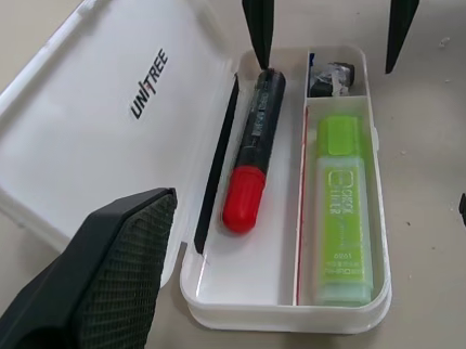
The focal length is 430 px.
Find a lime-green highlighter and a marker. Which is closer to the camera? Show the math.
Lime-green highlighter: at (341, 246), depth ≈ 18.0 cm
Marker: at (248, 178), depth ≈ 21.1 cm
Comparison: 18.0 < 21.1
Closer to the camera: lime-green highlighter
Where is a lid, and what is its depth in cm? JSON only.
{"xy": [111, 116], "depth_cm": 17.3}
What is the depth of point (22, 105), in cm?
13.7
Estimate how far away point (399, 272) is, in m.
0.18
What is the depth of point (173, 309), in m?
0.18
